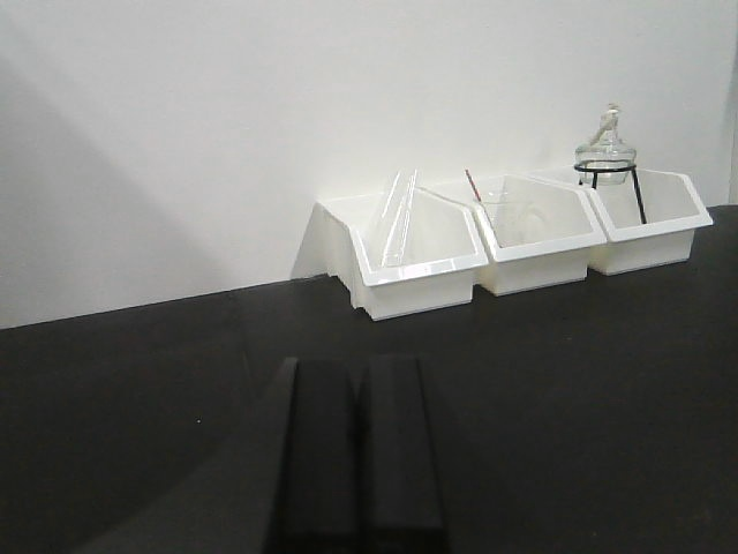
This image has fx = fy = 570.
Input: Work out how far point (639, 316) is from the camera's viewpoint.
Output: 610 millimetres
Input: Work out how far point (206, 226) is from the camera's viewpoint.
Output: 784 millimetres
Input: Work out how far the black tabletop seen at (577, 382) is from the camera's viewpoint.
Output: 496 millimetres
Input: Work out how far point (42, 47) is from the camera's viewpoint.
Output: 680 millimetres
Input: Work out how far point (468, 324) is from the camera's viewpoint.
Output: 627 millimetres
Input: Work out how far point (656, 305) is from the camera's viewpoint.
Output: 636 millimetres
